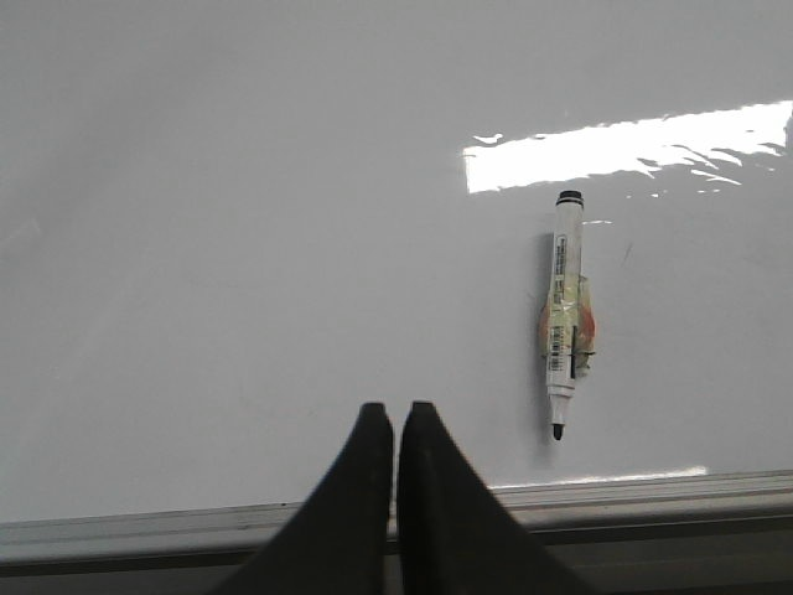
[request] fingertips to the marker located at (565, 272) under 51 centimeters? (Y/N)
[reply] Y
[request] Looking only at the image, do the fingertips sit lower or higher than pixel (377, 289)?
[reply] lower
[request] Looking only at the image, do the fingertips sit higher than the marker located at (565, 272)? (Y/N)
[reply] N
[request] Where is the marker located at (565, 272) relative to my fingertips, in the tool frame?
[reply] right: 9.4 centimeters, then down: 4.4 centimeters, then forward: 21.2 centimeters
